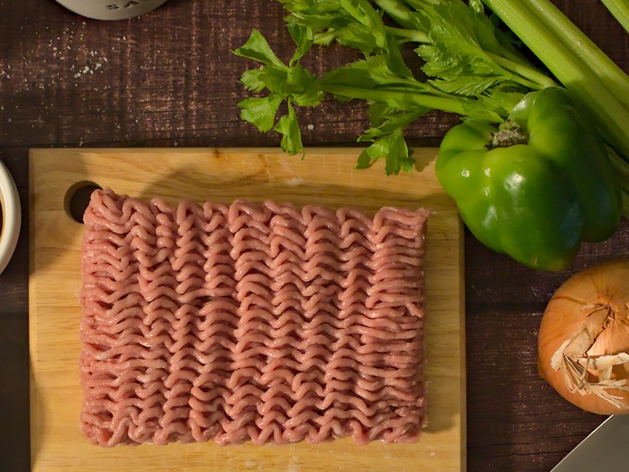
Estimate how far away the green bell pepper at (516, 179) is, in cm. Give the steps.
Opposite edges: (470, 122), (563, 271)
Actual size ≈ 8.5 cm
Size in the image = sqrt((563 - 470)^2 + (271 - 122)^2) = 176 px
Focal length ≈ 1550 px
Depth = focal length * actual size / size in the image = 1550 * 8.5 / 176 = 74.9 cm
